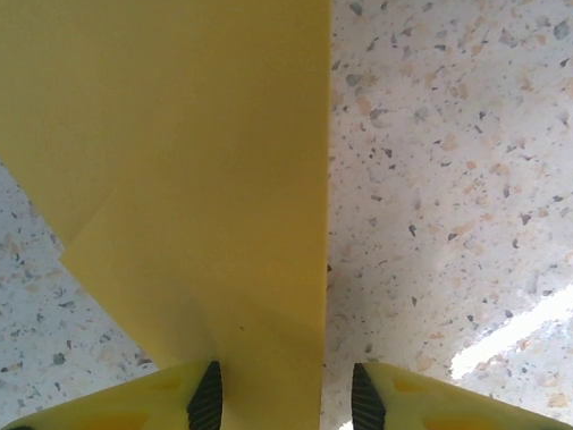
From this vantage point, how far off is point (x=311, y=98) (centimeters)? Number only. 10.3
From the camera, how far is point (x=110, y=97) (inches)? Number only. 4.2
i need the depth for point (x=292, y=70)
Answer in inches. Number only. 4.0
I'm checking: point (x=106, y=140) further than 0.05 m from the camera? yes
